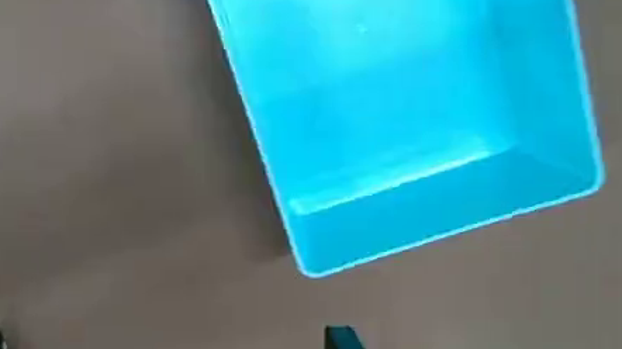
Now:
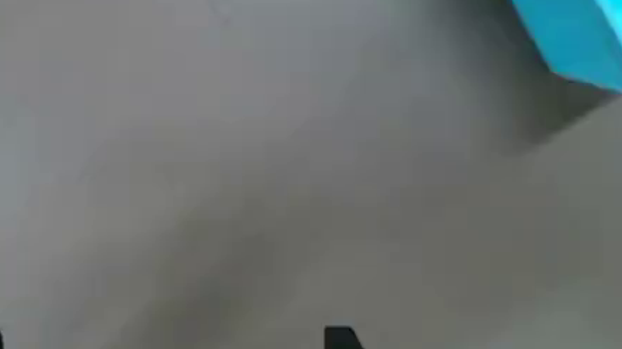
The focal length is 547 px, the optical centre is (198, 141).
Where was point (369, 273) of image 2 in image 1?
[141, 318]
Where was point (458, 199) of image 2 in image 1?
[211, 283]
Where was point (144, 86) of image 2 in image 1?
[3, 155]
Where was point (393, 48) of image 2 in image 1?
[186, 172]
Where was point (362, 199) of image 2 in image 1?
[145, 268]
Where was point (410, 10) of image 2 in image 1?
[203, 150]
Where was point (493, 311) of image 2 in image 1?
out of view
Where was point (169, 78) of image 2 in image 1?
[22, 153]
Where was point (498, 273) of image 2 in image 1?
[230, 338]
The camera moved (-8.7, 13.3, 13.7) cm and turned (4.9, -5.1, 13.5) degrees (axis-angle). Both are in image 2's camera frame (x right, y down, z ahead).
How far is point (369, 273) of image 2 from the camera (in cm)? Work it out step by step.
Same point in image 1: (141, 318)
Lens distortion: small
Corrected for the turn = (141, 318) rotated by (-4.9, 5.1, -13.5) degrees = (238, 374)
Disparity in x = 238 − 369 = -131 px
Pixels from centre = 238 − 198 = 40 px
Depth = (focal length × move right − pixels from centre × move ahead) ÷ disparity = (547 × (-8.7) − 40 × 13.7) ÷ (-131) = (-4758.9 − 548) ÷ (-131) = -5306.9 ÷ (-131) = 40.5 cm
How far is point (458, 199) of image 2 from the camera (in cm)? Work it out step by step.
Same point in image 1: (211, 283)
Lens distortion: small
Corrected for the turn = (211, 283) rotated by (-4.9, 5.1, -13.5) degrees = (300, 322)
Disparity in x = 300 − 458 = -158 px
Pixels from centre = 300 − 198 = 102 px
Depth = (focal length × move right − pixels from centre × move ahead) ÷ disparity = (547 × (-8.7) − 102 × 13.7) ÷ (-158) = (-4758.9 − 1397.4) ÷ (-158) = -6156.3 ÷ (-158) = 39.0 cm
